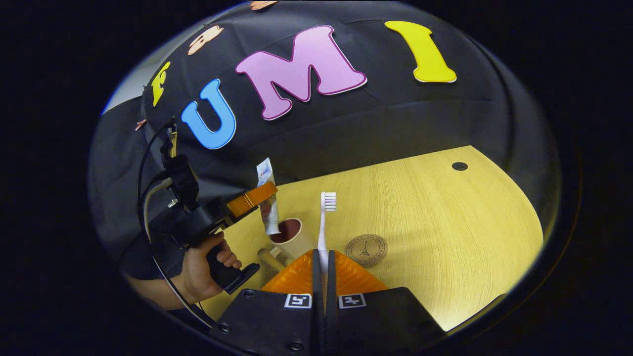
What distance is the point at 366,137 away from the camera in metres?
0.505

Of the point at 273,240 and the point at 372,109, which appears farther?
the point at 372,109

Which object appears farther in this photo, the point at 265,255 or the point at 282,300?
the point at 265,255

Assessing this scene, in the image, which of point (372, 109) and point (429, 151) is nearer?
point (372, 109)

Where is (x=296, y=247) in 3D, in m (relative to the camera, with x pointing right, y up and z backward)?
(-0.038, -0.138, -0.271)

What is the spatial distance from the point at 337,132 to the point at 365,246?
40.9 centimetres

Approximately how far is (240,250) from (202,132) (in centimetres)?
60.0

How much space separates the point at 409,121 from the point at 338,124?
24.3cm

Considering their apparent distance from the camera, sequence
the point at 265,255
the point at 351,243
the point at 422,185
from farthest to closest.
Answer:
the point at 422,185 → the point at 351,243 → the point at 265,255

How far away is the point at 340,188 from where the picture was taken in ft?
1.762

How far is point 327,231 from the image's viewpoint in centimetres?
38.3

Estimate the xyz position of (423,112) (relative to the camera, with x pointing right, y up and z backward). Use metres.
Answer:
(0.343, 0.258, -0.383)

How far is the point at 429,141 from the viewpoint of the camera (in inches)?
17.66

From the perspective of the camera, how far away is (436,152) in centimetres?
46.5

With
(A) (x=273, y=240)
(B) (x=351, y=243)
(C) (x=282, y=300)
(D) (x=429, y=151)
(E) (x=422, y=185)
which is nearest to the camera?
(C) (x=282, y=300)

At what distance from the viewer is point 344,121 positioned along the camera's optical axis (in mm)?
476

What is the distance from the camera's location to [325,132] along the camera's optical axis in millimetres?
519

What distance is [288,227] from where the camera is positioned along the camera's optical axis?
32.5 centimetres

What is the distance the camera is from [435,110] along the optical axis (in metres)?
0.361

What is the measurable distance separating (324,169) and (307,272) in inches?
22.08

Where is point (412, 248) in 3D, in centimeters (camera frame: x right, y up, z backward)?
(17.7, -13.9, -23.4)

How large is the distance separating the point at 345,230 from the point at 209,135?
0.699m

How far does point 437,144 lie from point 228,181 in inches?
39.16
